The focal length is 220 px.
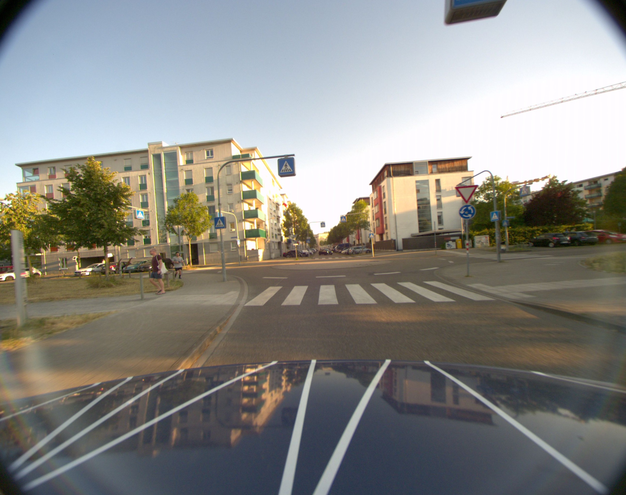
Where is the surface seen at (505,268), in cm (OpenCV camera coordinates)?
(999, 99, 1149)

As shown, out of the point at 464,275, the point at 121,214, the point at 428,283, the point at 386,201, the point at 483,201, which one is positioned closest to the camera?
the point at 428,283

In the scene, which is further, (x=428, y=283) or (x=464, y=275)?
(x=464, y=275)

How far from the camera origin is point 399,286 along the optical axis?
8.74m

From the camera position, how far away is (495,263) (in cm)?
1517

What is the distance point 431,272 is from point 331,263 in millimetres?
10706

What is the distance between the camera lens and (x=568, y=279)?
7.72 m

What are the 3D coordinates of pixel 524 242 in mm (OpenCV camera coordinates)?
(27037, -955, 28208)

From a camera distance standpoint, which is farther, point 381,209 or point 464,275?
point 381,209

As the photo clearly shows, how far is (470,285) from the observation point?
27.4ft

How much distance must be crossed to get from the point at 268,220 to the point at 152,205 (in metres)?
17.7

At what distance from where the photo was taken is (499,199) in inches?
880

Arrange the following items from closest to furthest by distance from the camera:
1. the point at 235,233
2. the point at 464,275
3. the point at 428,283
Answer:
the point at 428,283 → the point at 464,275 → the point at 235,233

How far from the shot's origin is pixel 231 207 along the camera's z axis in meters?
34.2

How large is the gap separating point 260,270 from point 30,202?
16.6 metres

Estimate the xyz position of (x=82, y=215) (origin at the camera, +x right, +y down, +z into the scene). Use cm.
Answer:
(-1121, -165, 1065)

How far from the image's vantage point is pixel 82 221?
37.1 feet

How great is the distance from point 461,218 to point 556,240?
921 inches

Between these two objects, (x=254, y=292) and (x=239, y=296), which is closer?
(x=239, y=296)

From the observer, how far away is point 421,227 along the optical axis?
131ft

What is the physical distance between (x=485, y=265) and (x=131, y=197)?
831 inches

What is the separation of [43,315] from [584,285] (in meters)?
16.7

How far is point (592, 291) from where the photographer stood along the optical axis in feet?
19.7
